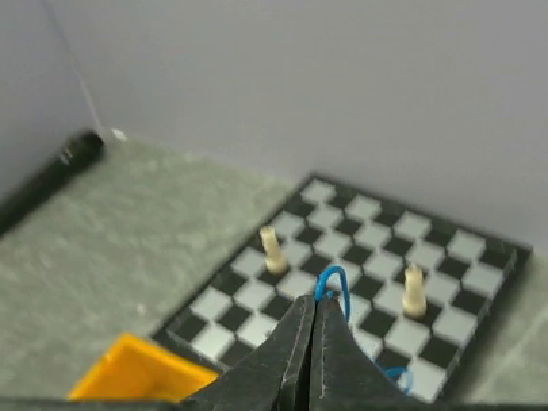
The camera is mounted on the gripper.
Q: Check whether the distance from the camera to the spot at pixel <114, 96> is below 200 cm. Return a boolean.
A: true
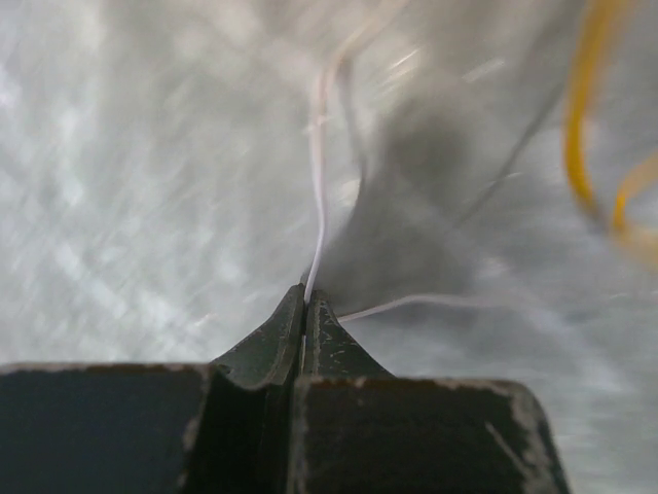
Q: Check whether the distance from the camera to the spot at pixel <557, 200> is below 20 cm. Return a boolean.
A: true
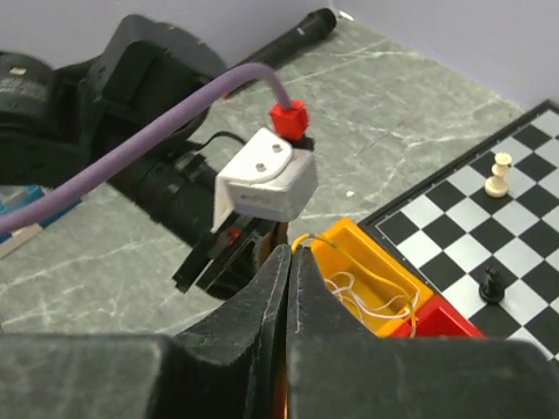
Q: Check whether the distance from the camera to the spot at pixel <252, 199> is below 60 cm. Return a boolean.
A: true
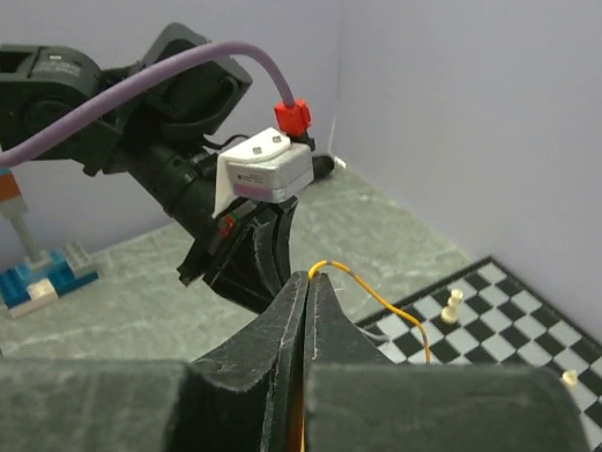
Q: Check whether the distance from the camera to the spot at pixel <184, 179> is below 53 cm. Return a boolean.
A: true
